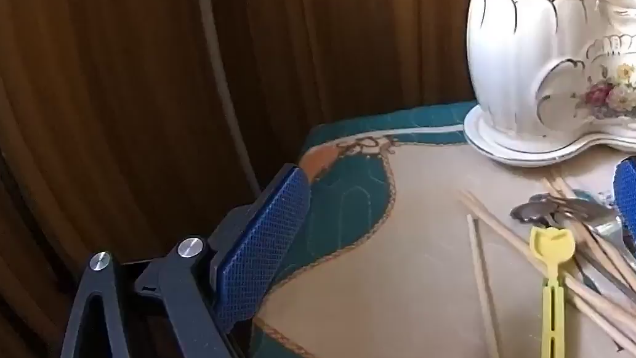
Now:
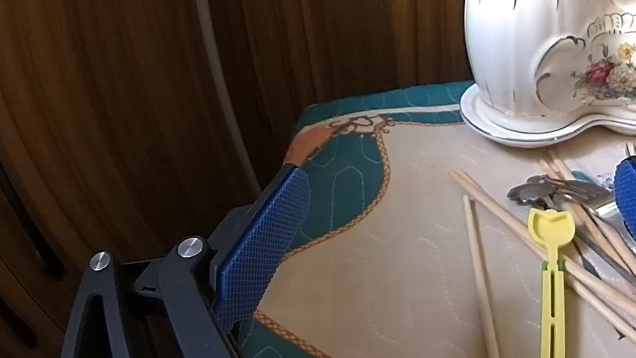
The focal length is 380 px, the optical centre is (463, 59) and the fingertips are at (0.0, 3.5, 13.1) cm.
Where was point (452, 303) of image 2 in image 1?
[456, 318]
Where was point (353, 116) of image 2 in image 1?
[359, 136]
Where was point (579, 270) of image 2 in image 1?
[579, 286]
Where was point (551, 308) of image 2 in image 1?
[552, 322]
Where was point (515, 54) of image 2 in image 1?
[515, 77]
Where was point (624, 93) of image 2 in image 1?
[624, 112]
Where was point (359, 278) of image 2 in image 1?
[367, 295]
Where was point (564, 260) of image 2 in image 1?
[565, 277]
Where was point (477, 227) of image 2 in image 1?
[480, 245]
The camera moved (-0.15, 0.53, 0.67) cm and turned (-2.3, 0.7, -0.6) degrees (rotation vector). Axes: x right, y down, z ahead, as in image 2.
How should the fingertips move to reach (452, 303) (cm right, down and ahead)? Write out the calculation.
Match in image 1: (456, 318)
Lens distortion: too large to triangulate
Depth ≈ 15.0 cm
Right of the camera ≈ -0.5 cm
Down from the camera ≈ 11.3 cm
Offset = (right, down, depth) - fingertips = (-0.5, 11.3, 15.0) - (0.0, 3.5, 13.1) = (-0.5, 7.8, 1.9) cm
Would closing now pinch that exact spot? no
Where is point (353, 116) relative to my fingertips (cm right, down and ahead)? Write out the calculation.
Match in image 1: (359, 136)
Lens distortion: small
Without the rotation = (359, 136) rotated by (2.3, -0.7, 0.6) degrees = (354, 119)
Disparity in y = 119 - 116 = 3 px, too small to triangulate
Depth ≈ 29.5 cm
Right of the camera ≈ -8.9 cm
Down from the camera ≈ 4.6 cm
Offset = (right, down, depth) - fingertips = (-8.9, 4.6, 29.5) - (0.0, 3.5, 13.1) = (-8.9, 1.1, 16.4) cm
Would closing now pinch that exact spot? no
